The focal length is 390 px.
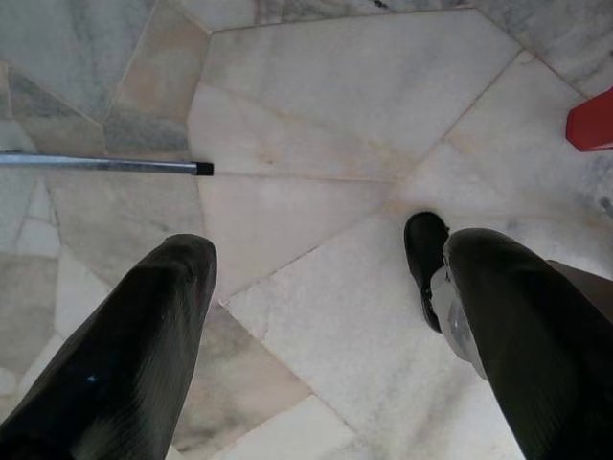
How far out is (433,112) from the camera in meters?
0.603

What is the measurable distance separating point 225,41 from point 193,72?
75mm

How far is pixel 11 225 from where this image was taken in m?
0.786

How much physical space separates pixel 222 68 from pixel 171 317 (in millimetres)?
662

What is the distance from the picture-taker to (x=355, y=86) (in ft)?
2.028

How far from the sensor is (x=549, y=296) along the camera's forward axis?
67 mm

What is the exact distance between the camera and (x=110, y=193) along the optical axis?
2.376ft

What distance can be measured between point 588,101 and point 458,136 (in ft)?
0.566

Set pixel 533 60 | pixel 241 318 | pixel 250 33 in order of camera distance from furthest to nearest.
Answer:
pixel 241 318, pixel 250 33, pixel 533 60

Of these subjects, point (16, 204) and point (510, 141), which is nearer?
point (510, 141)

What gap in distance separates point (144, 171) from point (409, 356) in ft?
1.714

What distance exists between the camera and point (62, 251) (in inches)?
30.24

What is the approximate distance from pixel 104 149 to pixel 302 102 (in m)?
0.380

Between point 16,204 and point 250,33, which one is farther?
point 16,204

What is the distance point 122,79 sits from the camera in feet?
2.259

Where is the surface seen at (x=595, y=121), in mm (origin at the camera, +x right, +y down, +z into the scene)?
(384, -146, 517)

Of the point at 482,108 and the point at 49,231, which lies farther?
the point at 49,231

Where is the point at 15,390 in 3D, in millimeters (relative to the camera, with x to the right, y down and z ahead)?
(-654, 358, 860)

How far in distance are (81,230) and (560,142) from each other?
849 mm

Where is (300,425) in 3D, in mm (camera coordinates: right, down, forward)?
(-17, 360, 711)

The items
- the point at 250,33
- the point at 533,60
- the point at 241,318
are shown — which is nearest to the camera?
the point at 533,60

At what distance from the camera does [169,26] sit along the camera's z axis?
2.162ft

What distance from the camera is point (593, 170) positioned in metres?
0.576
